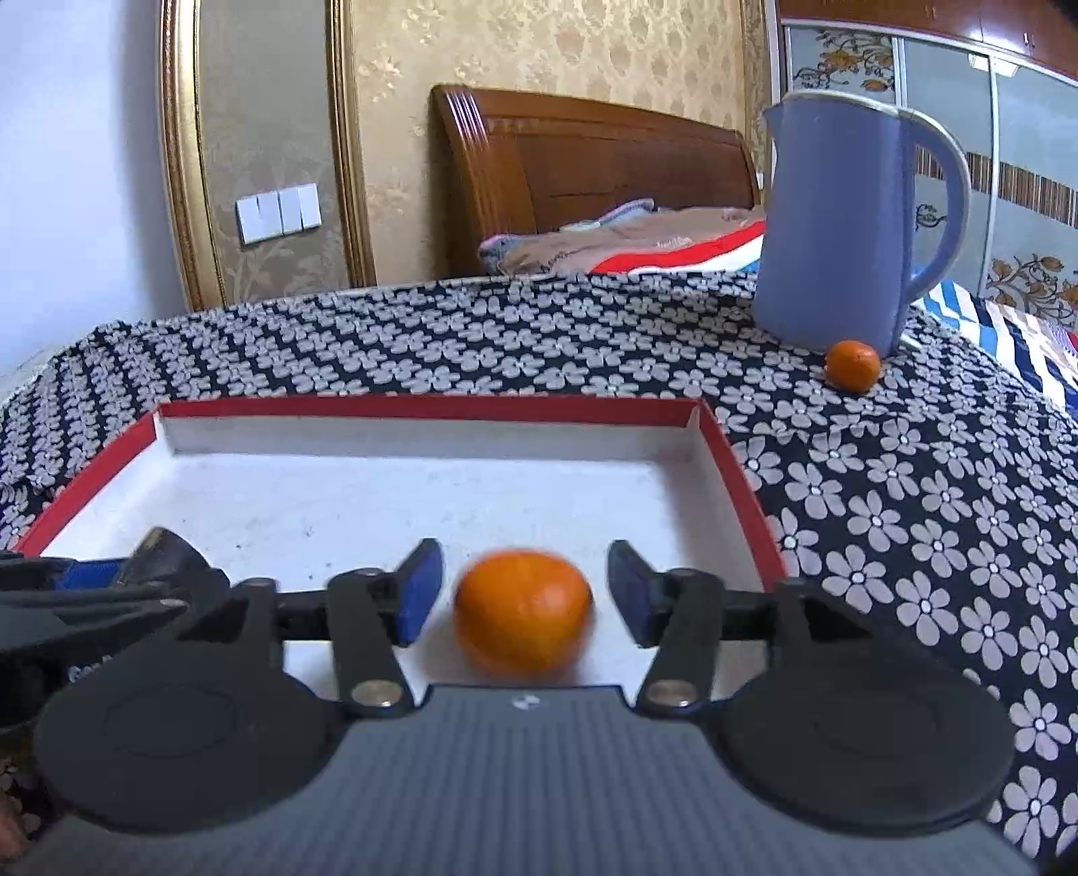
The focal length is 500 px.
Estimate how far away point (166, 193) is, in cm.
68.8
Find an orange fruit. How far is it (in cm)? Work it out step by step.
Pixel: (522, 606)
Edge pixels: (453, 613), (591, 613)
Size in pixels = 591 - 453 = 138 px
Physical size ≈ 3.9 cm
Depth = focal length · physical size / size in pixels = 500 · 3.9 / 138 = 14.1 cm
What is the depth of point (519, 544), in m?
0.205
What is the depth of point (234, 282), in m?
0.853
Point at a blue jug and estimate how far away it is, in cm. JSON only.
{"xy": [833, 278], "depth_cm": 36.0}
